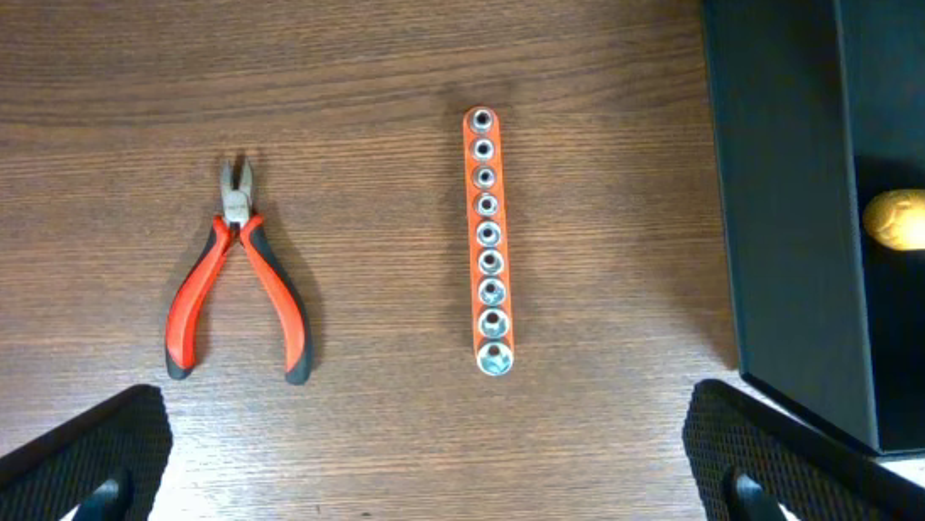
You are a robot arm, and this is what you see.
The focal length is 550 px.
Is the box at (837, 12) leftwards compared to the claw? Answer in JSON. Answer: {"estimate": false}
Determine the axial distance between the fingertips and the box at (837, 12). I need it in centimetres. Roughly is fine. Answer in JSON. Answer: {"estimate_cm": 11}
